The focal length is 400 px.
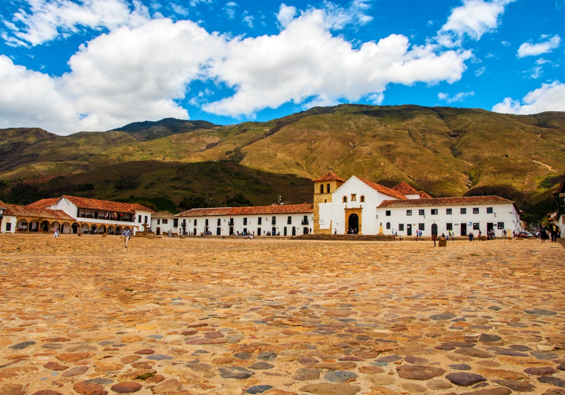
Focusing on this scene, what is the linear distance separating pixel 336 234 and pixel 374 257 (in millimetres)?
31911

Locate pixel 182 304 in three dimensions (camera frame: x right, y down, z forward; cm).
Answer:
(-154, 165, 616)

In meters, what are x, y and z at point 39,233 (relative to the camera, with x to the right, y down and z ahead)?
(-31.01, 4.57, 51.09)

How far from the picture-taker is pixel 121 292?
711 centimetres

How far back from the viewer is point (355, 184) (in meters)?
52.2

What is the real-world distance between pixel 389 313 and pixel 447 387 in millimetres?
2588

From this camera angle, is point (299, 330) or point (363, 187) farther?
point (363, 187)

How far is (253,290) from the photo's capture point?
768 cm

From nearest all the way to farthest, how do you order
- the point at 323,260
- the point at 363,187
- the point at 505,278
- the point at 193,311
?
the point at 193,311 < the point at 505,278 < the point at 323,260 < the point at 363,187

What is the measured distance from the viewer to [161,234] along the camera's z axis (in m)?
69.3

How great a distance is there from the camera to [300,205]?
59.4 meters

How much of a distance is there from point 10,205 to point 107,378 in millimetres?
59530

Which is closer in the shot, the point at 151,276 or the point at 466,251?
the point at 151,276

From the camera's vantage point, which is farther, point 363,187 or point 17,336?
point 363,187

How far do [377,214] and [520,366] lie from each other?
48.6 meters

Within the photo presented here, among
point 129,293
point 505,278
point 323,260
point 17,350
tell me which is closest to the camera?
point 17,350

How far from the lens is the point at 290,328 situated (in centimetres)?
470

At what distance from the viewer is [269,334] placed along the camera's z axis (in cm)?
443

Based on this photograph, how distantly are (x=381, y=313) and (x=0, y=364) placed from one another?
14.1 ft

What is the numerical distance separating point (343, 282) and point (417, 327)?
396 cm

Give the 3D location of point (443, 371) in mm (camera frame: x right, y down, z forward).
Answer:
(1289, 1398, 3215)

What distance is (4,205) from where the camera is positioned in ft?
163

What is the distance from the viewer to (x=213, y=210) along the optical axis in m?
66.2
